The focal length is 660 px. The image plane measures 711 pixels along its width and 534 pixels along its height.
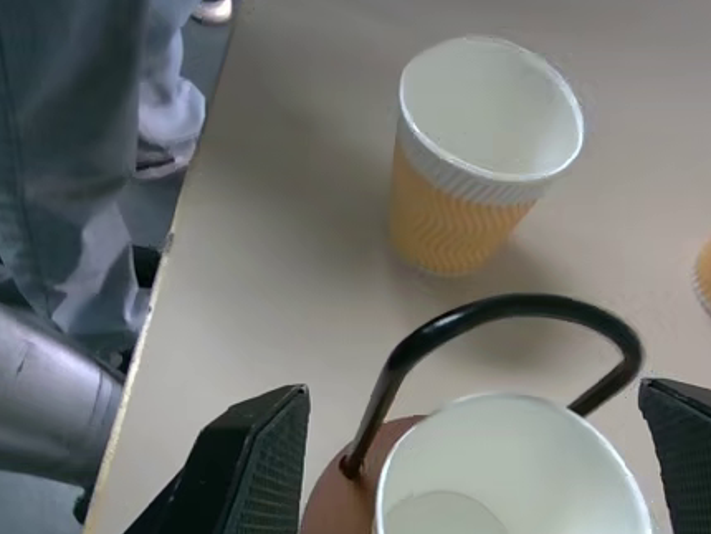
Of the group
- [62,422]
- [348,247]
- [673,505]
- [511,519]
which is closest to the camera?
[673,505]

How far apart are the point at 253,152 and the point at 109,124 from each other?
0.459 meters

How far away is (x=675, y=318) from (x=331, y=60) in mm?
230

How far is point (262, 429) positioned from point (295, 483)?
0.018m

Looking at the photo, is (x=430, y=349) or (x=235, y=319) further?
(x=235, y=319)

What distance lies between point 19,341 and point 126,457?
17.7 cm

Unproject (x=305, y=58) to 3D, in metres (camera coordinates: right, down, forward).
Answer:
(-0.027, -0.113, 0.370)

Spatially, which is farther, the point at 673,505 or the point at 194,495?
the point at 673,505

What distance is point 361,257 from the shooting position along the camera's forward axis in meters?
0.310

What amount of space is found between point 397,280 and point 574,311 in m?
0.134

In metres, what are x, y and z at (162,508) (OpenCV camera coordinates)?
(-0.021, 0.026, 0.070)

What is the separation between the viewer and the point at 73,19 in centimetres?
59.5

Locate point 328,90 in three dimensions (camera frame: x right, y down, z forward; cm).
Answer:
(-1.4, -9.4, 36.0)

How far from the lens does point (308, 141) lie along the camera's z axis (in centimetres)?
34.1

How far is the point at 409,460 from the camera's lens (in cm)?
20.0

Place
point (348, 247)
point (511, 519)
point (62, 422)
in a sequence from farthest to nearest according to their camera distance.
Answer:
point (62, 422) → point (348, 247) → point (511, 519)

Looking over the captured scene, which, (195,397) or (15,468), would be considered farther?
(15,468)

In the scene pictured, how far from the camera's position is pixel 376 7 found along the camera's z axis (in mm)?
401

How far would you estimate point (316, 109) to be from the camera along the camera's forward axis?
0.352 m

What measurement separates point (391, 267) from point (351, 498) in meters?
0.112

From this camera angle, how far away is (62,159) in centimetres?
72.8

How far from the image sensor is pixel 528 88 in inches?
10.74

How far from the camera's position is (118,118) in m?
0.730
